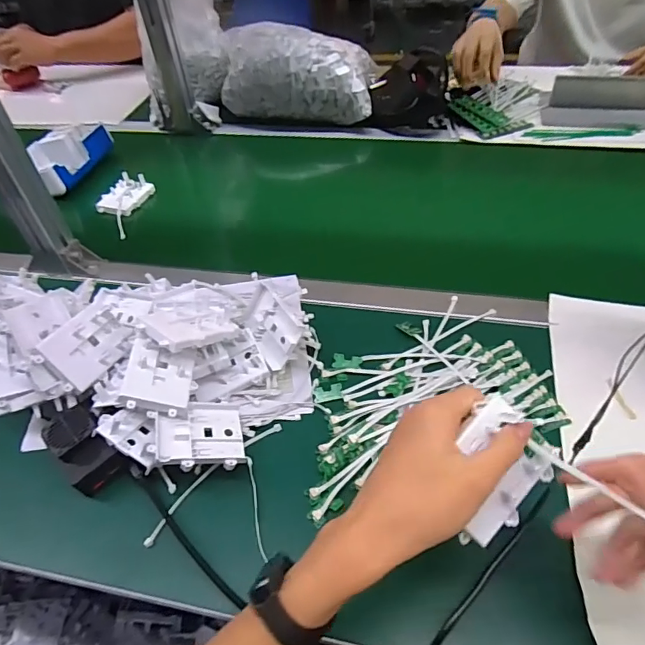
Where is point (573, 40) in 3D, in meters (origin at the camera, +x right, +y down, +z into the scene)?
(0.577, -0.649, 1.111)

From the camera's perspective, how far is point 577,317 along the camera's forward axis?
0.546 meters

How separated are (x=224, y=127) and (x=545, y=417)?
787 mm

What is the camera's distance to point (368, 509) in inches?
11.48

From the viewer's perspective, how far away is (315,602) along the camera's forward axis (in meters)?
0.274

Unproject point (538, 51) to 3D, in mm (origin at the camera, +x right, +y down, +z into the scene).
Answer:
(549, -688, 1226)

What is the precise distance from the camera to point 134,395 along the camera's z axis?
0.426 metres

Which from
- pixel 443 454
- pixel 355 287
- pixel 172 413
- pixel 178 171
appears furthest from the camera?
pixel 178 171

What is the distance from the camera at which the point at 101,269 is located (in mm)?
662

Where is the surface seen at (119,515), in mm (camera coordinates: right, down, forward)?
(-186, 177, 442)

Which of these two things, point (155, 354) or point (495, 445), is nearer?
point (495, 445)

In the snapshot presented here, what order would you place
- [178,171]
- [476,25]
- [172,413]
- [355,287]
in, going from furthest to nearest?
[178,171] → [476,25] → [355,287] → [172,413]

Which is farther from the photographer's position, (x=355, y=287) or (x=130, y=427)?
(x=355, y=287)

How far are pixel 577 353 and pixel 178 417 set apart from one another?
1.431ft

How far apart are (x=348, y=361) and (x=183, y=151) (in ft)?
2.225

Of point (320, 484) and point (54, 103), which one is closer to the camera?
point (320, 484)

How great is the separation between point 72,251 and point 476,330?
532mm

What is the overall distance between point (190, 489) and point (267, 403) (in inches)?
4.34

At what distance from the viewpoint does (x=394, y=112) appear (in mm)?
880

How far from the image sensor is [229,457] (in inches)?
17.22

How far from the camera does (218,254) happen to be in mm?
1168

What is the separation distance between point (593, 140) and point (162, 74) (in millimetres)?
758

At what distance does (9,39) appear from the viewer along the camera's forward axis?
105.2cm
